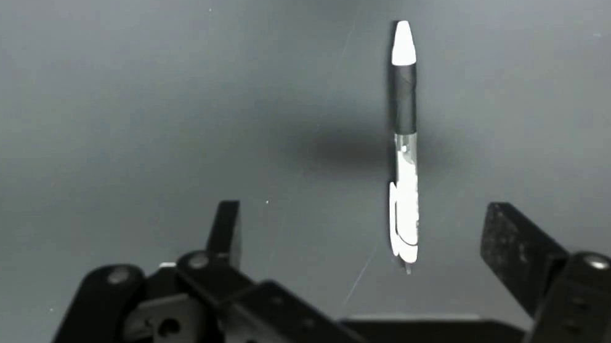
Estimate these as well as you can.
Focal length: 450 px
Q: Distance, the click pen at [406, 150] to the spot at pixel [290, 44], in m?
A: approx 0.081 metres
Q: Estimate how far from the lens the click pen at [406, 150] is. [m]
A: 0.237 metres, roughly.
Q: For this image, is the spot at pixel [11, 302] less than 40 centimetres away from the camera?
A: Yes
